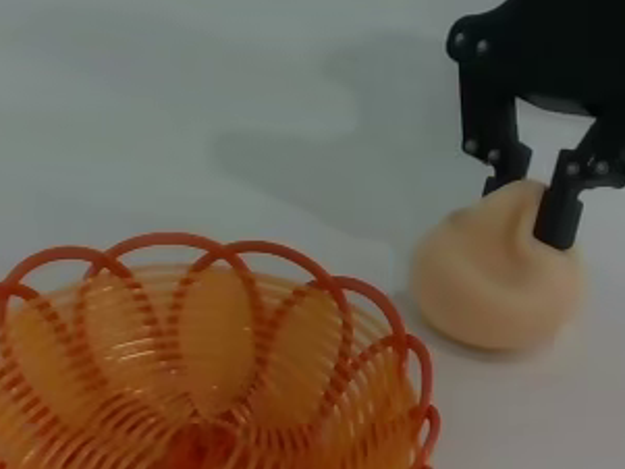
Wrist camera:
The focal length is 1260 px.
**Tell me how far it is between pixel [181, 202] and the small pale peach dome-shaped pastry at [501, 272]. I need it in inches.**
5.5in

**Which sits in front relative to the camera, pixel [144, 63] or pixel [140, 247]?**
pixel [140, 247]

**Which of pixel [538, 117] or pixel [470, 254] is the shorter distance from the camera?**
pixel [470, 254]

